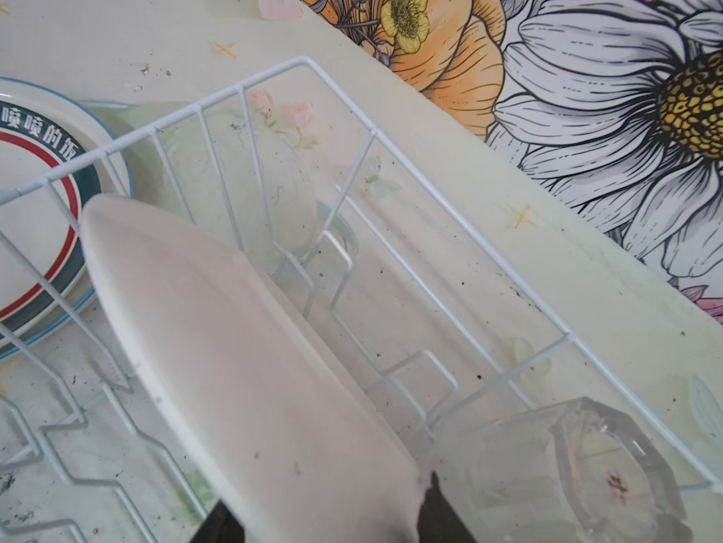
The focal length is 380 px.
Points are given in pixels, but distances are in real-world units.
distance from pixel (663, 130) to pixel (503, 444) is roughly 30.5 cm
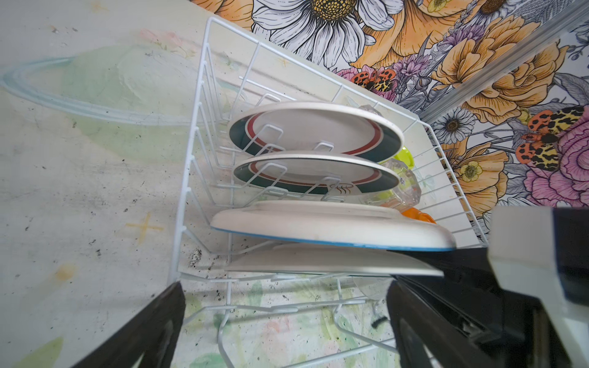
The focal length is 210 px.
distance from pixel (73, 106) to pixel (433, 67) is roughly 83.5 cm
